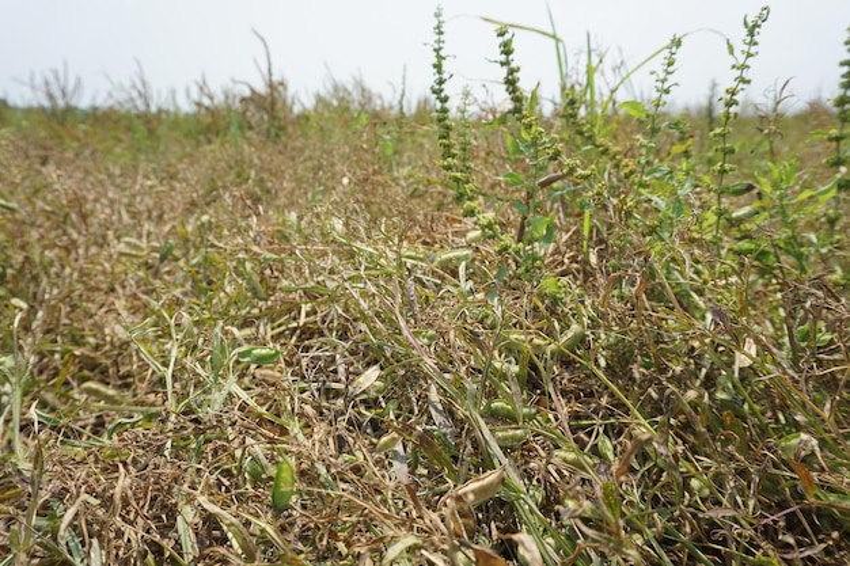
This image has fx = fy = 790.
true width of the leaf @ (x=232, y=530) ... 14 mm
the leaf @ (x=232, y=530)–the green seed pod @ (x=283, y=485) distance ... 49 mm
